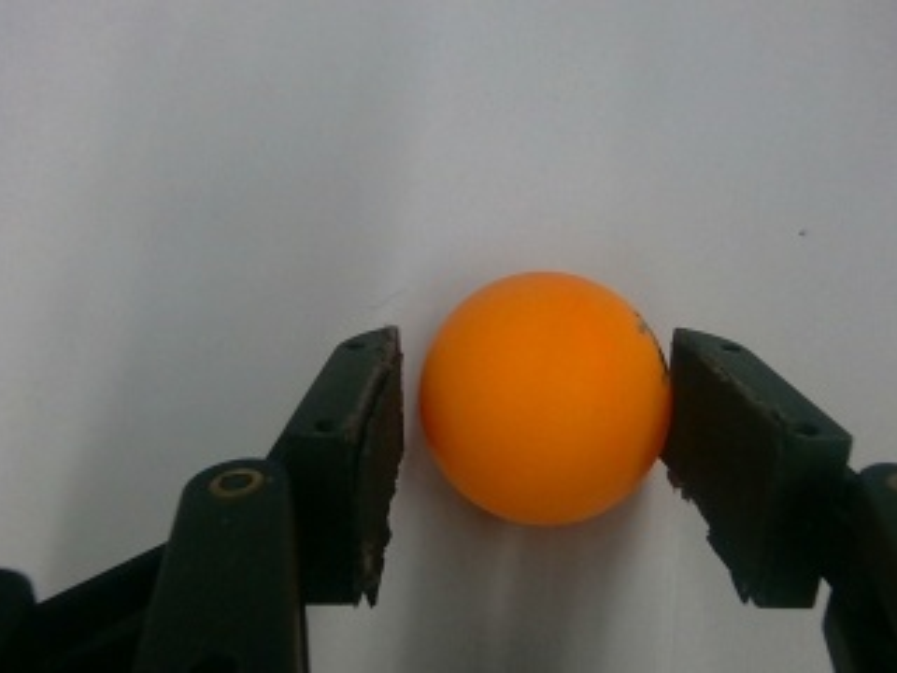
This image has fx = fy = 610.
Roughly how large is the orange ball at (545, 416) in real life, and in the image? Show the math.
True size ≈ 3.9 cm
Opposite edges: (545, 273), (545, 522)
Size in pixels = 522 - 273 = 249 px
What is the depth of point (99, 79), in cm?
14.8
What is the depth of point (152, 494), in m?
0.125
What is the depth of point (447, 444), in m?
0.082
